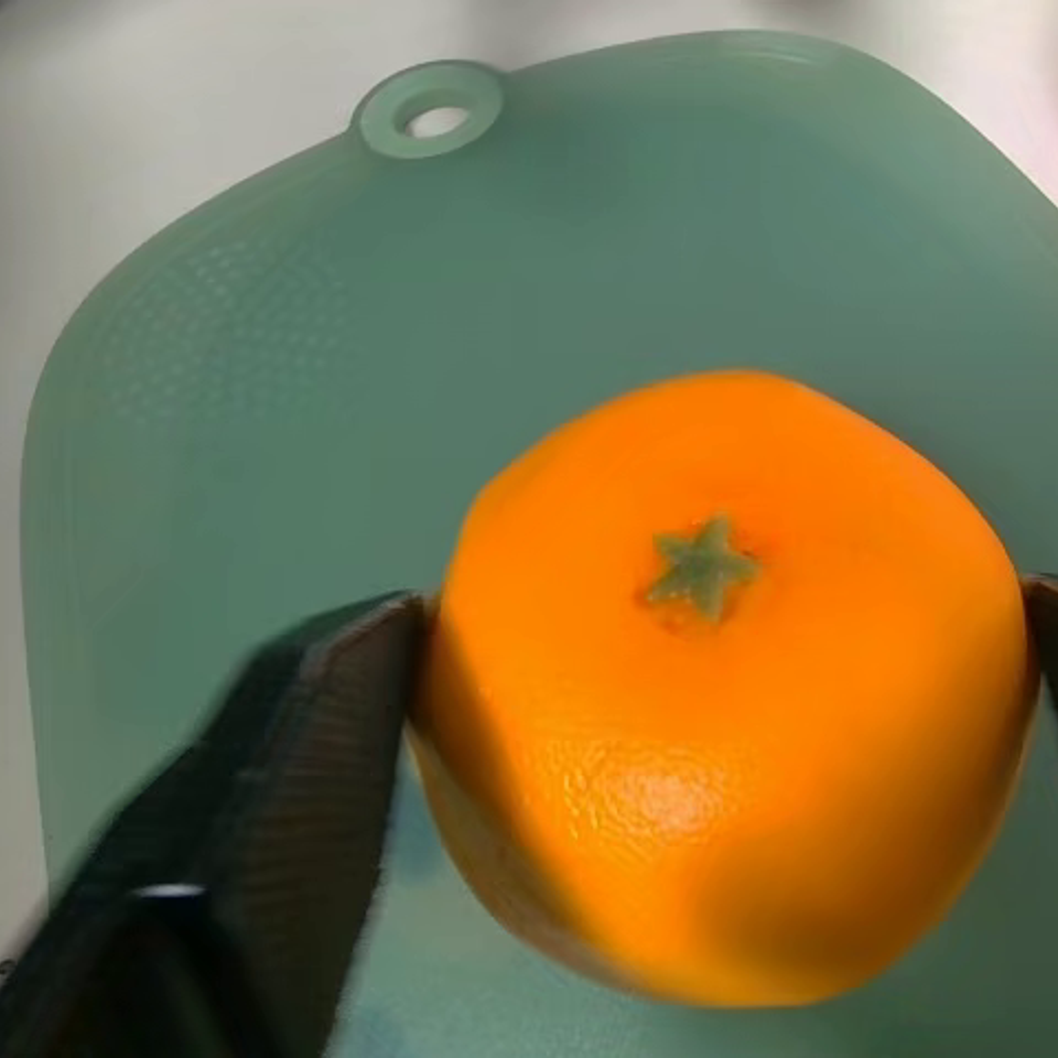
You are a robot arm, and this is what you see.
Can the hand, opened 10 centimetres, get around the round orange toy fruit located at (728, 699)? Yes
